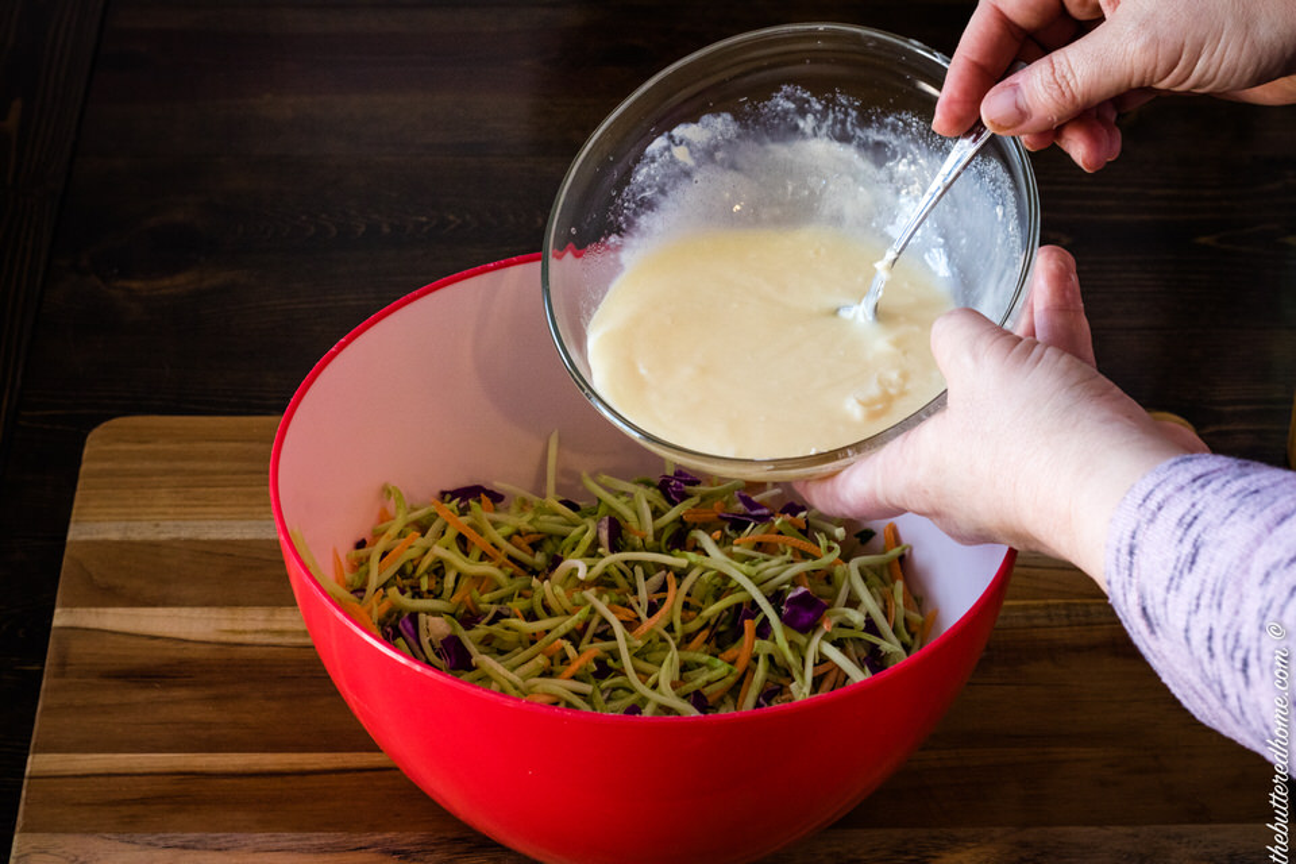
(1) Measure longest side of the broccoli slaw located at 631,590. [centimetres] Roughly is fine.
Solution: roughly 23 cm
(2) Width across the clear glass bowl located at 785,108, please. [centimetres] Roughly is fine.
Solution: roughly 18 cm
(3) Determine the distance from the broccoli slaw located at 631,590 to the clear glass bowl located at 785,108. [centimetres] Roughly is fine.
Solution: roughly 19 cm
